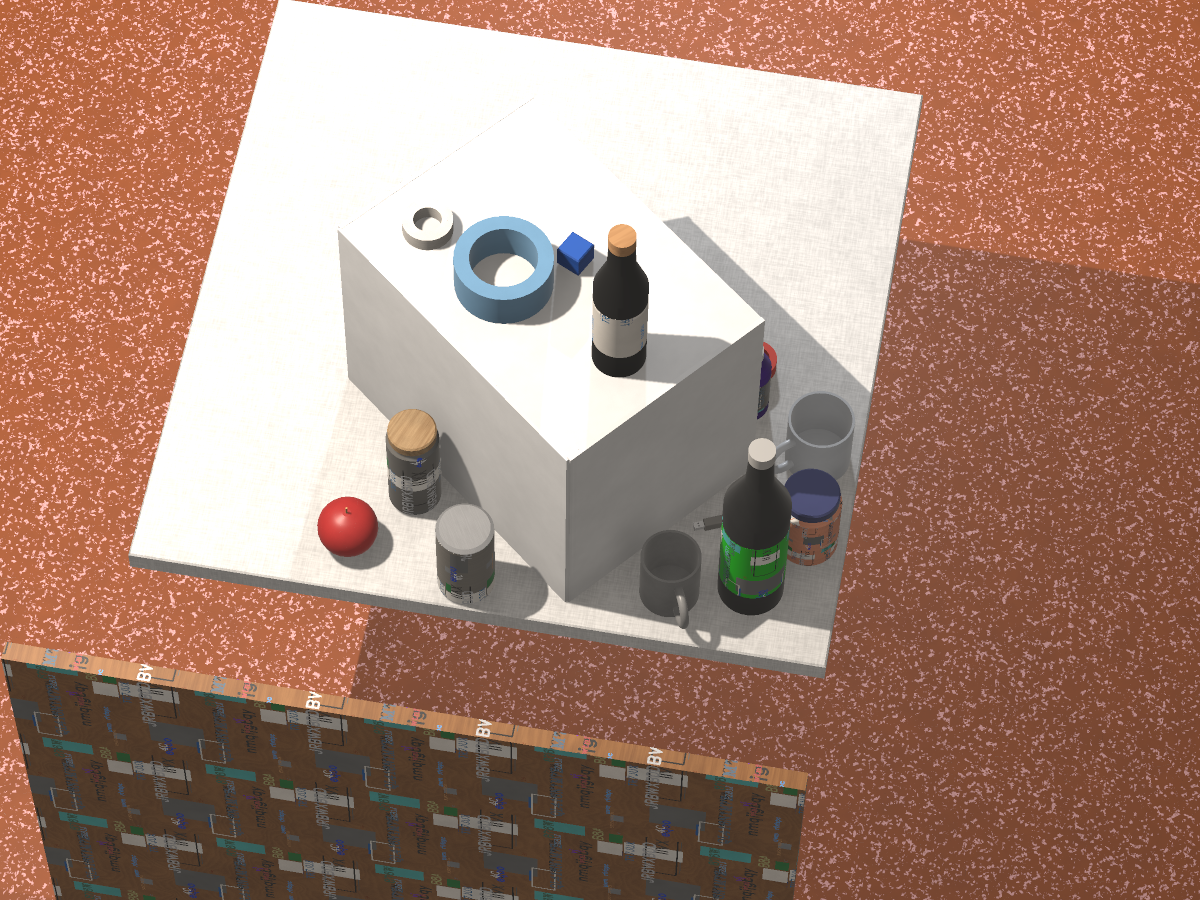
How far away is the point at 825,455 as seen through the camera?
16.009 feet

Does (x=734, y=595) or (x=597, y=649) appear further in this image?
(x=597, y=649)

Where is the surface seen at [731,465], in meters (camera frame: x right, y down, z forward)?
(0.151, 0.018, 4.900)

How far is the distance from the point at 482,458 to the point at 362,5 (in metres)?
1.522

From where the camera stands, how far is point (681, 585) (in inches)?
188.32

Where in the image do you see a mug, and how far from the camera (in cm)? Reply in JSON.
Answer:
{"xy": [670, 575], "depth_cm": 486.6}

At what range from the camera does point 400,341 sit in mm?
4784

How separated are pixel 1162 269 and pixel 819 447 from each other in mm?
1217

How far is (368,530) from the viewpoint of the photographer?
15.872ft

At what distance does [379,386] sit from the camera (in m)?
4.931

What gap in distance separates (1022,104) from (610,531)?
1.528m

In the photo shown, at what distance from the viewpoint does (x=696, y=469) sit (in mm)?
4838

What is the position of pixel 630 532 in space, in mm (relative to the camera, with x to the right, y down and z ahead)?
(35, 94, 4833)

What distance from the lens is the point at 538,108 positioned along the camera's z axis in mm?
4824

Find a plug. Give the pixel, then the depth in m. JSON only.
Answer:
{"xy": [708, 523], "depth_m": 4.891}

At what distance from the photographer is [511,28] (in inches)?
241.44

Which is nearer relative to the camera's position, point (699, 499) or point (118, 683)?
point (118, 683)

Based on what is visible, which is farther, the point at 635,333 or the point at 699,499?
the point at 699,499

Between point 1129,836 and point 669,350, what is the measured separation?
1.184 meters
